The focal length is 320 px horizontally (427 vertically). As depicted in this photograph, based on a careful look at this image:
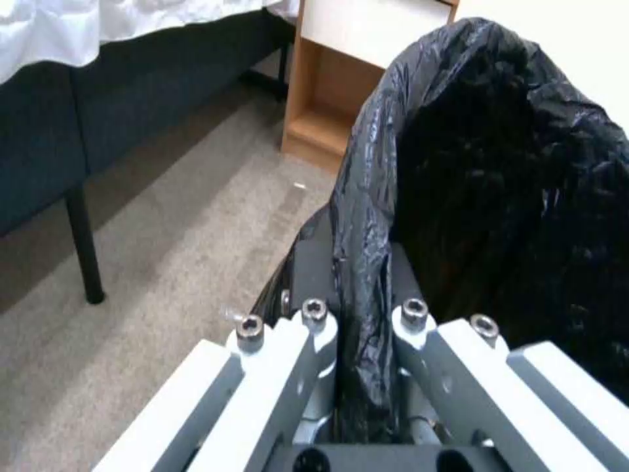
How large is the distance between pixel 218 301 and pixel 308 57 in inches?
26.47

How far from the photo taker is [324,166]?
1.037m

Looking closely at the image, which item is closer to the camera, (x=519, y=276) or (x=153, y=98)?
(x=519, y=276)

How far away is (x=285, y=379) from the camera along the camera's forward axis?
0.240 feet

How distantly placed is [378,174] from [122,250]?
0.667 m

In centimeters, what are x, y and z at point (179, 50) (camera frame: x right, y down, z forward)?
(-23.9, -24.7, 56.5)

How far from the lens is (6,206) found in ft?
1.139

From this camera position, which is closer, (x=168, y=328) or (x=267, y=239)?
(x=168, y=328)

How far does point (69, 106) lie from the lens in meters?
0.389

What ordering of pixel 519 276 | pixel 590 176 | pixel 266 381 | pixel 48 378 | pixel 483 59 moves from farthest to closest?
pixel 48 378 → pixel 519 276 → pixel 590 176 → pixel 483 59 → pixel 266 381

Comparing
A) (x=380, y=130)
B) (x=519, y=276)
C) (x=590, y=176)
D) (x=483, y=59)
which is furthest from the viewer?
(x=519, y=276)

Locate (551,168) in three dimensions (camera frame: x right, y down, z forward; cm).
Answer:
(13.8, -2.9, 18.2)

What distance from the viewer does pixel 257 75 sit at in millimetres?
1361

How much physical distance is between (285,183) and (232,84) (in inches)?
22.77

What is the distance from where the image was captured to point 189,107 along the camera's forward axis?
657mm

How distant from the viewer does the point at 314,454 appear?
6.1 cm

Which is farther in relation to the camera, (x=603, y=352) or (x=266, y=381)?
(x=603, y=352)

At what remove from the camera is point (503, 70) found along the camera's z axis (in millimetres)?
161

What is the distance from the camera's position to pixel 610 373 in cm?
18.6

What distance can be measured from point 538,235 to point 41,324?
668mm

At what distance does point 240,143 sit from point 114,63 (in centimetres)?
58.6

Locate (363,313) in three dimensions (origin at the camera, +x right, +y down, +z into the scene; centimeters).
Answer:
(1.5, 1.7, 9.5)

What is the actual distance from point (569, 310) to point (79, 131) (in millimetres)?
534
